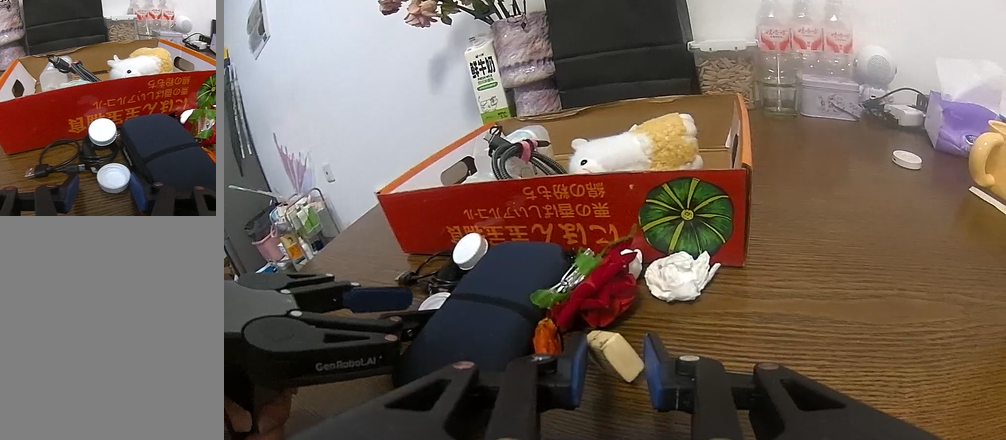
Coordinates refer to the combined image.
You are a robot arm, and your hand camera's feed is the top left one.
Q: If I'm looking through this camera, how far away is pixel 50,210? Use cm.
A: 6.8
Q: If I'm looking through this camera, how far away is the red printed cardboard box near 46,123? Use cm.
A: 19.5
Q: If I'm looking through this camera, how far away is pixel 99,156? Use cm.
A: 18.1
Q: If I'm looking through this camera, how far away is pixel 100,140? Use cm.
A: 19.0
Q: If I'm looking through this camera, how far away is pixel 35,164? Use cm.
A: 19.3
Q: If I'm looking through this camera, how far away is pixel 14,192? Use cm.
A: 8.2
